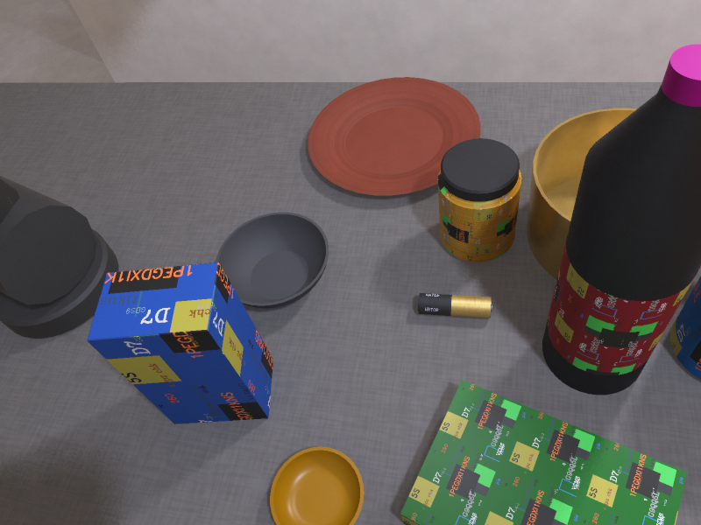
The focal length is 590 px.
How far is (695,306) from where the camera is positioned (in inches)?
18.70

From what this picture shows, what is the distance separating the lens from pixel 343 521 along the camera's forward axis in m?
0.48

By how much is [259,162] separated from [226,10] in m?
0.52

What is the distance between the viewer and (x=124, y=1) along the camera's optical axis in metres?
1.16

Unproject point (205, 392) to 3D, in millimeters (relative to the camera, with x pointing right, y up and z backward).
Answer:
(-124, -111, -503)

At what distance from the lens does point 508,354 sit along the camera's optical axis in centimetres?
55.3

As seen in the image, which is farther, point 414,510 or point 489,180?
point 489,180

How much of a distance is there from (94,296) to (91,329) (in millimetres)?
225

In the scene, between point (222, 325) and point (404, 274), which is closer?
point (222, 325)

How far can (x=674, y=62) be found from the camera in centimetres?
29.9

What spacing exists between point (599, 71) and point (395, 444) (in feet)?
2.85

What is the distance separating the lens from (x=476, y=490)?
0.46 metres

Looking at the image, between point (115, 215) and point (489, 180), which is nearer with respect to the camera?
point (489, 180)

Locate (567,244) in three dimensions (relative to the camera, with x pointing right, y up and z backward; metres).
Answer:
(0.156, 0.013, -0.423)

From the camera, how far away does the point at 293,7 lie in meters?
1.10

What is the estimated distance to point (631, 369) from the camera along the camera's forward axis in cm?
48.2

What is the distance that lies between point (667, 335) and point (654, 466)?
0.14 meters
